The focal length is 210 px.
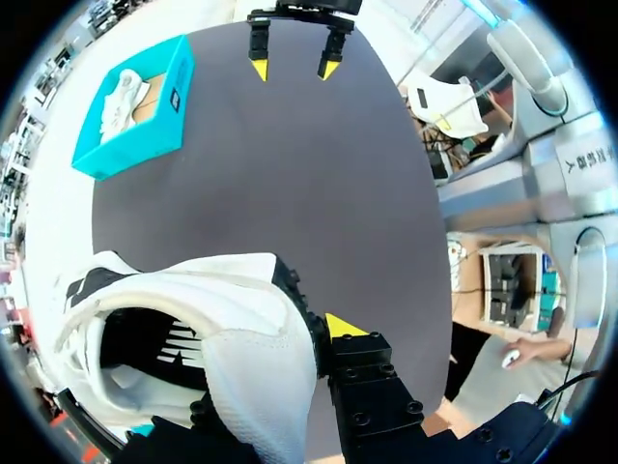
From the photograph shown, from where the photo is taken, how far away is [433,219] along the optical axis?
472 millimetres

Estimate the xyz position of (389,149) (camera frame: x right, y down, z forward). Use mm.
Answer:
(213, -227, 467)

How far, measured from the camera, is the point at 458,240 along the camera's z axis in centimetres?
91.4

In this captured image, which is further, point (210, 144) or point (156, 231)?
point (210, 144)

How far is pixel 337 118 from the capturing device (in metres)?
0.451

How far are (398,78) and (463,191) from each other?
1.250 metres

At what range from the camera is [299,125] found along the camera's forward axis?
0.433 metres

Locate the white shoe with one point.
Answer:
(223, 329)

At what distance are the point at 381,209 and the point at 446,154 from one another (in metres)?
1.075

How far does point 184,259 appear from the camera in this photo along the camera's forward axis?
372mm

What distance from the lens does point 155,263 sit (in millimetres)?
358

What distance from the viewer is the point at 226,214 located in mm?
393

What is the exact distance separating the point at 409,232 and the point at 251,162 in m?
0.402

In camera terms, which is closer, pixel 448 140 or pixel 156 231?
pixel 156 231

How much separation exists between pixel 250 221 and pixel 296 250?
0.110 m

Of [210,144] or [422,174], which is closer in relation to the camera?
[210,144]

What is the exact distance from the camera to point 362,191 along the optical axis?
1.455 ft

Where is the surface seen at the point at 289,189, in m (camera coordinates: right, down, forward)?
(-0.038, -0.097, 0.417)
